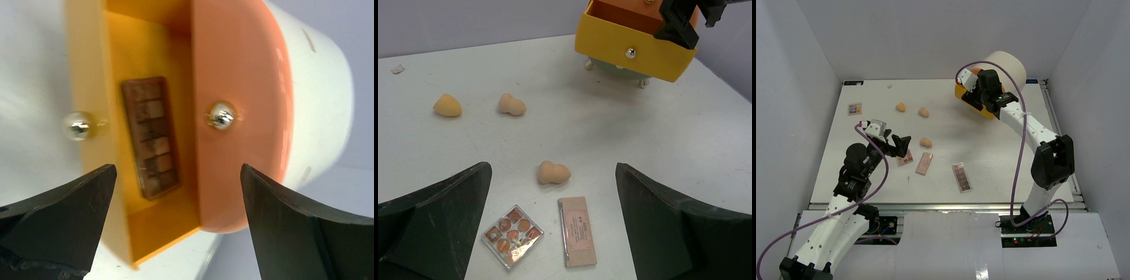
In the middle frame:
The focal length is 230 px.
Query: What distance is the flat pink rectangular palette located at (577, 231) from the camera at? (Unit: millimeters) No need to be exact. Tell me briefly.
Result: Roughly 358 mm.
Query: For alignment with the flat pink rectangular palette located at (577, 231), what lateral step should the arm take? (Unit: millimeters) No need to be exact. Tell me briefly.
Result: Approximately 32 mm to the right.
